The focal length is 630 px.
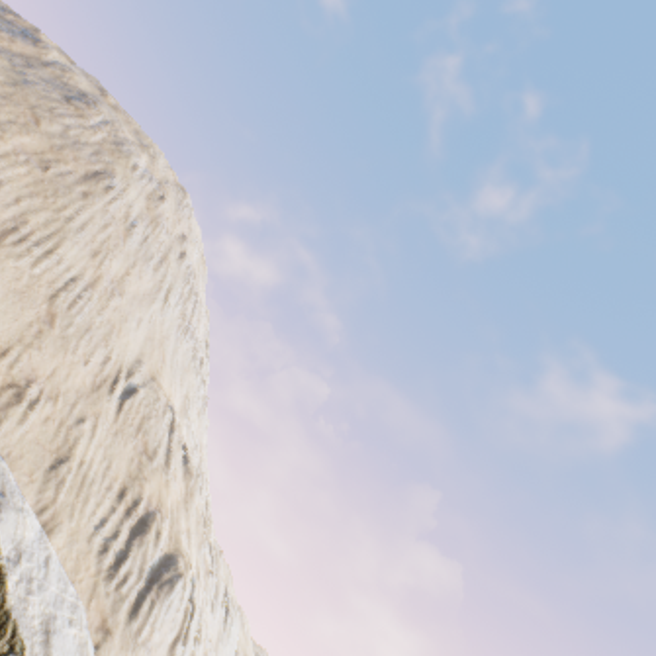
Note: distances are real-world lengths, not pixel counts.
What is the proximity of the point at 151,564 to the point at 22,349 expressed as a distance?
54.4 feet

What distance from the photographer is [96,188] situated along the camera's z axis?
2288 inches

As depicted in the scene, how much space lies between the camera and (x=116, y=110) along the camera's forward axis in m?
78.0

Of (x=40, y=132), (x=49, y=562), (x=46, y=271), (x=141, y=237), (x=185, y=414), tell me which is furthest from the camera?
(x=185, y=414)

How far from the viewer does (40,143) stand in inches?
2098

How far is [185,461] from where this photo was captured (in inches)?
2306

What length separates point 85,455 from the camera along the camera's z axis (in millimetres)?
42306

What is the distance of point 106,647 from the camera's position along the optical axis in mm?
35478

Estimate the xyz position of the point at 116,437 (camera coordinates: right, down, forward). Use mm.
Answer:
(-16024, 7891, 47392)

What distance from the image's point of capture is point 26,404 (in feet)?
127

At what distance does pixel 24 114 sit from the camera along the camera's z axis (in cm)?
5321

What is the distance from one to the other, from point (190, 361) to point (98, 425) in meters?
30.5

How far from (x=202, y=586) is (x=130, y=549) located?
11679 millimetres

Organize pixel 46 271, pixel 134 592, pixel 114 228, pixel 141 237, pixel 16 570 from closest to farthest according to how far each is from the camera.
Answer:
pixel 16 570
pixel 134 592
pixel 46 271
pixel 114 228
pixel 141 237

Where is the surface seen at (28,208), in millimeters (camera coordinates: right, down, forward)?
(-23081, -9258, 47039)

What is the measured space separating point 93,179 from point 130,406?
73.3 ft

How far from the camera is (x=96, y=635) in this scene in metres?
35.4

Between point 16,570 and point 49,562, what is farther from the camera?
point 49,562

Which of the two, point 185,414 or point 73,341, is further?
point 185,414

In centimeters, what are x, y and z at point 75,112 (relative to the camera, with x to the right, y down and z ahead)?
(-2626, -2222, 6245)

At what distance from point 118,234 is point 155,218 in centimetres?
1093

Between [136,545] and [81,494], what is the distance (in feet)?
17.3

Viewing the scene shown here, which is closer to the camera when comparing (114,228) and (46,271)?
(46,271)
